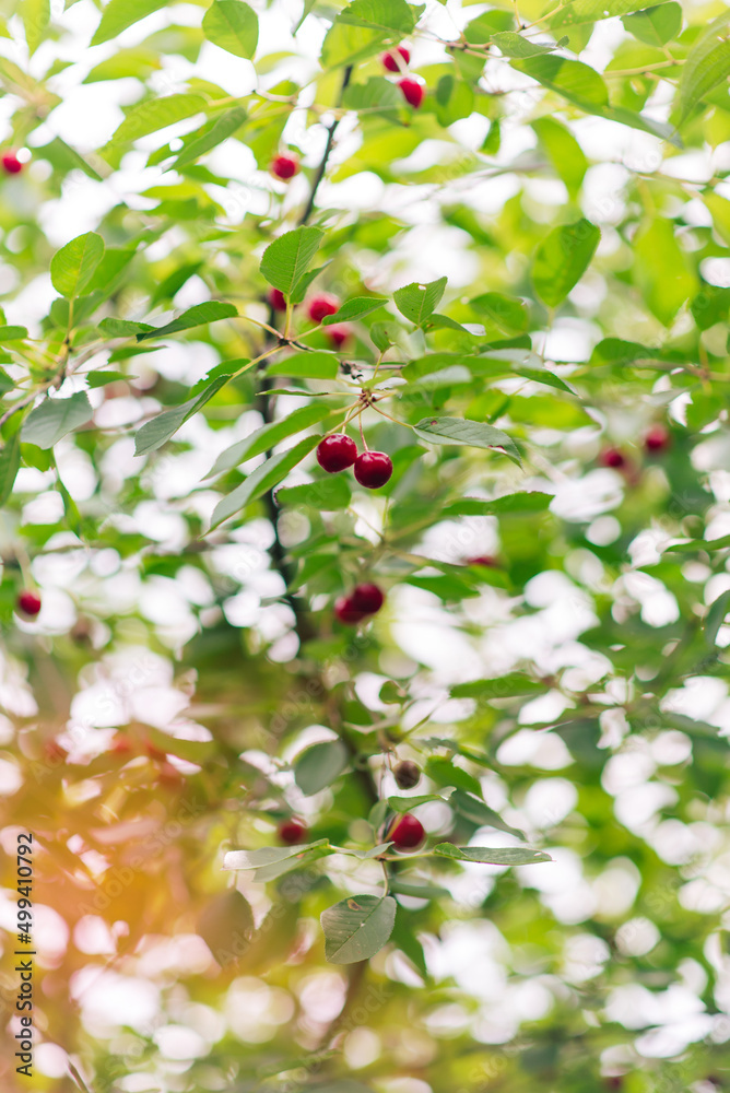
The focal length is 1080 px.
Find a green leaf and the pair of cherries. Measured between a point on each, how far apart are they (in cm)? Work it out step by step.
Green leaf: pixel (268, 437), depth ≈ 43.5 cm
Pair of cherries: pixel (349, 457), depth ≈ 49.7 cm
Difference across the image ≈ 3.2 cm
Depth difference = 49.7 - 43.5 = 6.2 cm
Straight-line distance = √(difference across the image² + depth difference²) = √(3.2² + 6.2²) = 7.0 cm
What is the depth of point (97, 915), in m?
0.694
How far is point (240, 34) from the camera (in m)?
0.522
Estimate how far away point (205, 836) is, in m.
0.688
